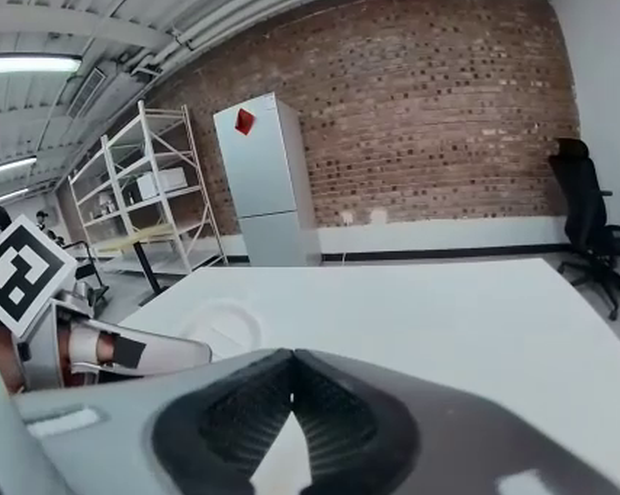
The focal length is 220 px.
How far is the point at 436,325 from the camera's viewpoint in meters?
0.255

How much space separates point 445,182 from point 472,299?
170.4 centimetres

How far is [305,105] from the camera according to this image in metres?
1.689

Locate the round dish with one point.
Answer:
[215,324]

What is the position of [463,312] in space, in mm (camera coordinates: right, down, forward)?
(211, 90, 261)

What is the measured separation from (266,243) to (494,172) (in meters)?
1.948

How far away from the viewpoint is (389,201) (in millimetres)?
1819

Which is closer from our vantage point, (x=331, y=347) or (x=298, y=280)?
(x=331, y=347)

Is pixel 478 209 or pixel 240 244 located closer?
pixel 478 209

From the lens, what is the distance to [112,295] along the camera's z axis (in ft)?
6.974

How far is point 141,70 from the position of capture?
1.528 metres

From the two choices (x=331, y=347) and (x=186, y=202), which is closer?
(x=331, y=347)

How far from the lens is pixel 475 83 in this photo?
1207mm

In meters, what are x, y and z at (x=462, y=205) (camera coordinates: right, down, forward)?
(1.293, -0.346, 1.629)

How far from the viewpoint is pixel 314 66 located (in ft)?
5.001

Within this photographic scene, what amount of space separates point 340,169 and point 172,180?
5.623ft

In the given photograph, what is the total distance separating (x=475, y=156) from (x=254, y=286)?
76.08 inches

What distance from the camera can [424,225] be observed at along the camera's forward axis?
1.803 meters
